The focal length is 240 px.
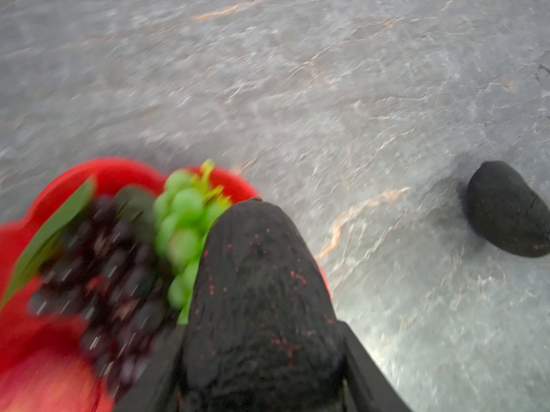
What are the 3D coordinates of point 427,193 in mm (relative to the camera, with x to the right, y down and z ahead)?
(167, -13, 283)

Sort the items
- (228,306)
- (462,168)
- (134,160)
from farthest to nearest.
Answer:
(462,168) > (134,160) > (228,306)

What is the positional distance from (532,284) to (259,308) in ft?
1.19

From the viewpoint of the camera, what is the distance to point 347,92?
0.29 meters

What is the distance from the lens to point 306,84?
27.4cm

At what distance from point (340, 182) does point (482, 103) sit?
0.779ft

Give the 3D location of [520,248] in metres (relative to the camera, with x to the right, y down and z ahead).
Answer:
(0.226, 0.037, 0.245)

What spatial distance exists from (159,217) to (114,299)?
52 millimetres

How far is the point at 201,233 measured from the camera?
138mm

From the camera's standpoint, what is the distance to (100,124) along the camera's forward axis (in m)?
0.21

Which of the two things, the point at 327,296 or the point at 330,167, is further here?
the point at 330,167

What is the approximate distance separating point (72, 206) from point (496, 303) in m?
0.39

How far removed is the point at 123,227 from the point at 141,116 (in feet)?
0.41

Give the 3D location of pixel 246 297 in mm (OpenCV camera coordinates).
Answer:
(-9, 26, 73)

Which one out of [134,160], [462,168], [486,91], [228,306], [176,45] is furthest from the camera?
[486,91]

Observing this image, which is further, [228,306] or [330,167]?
[330,167]

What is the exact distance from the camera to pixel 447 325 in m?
0.25

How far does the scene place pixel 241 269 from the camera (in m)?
0.08

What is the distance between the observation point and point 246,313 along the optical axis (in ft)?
0.23

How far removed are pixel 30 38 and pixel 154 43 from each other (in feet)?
0.38

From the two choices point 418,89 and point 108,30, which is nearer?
point 108,30

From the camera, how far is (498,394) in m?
0.25

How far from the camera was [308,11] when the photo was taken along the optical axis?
0.30m
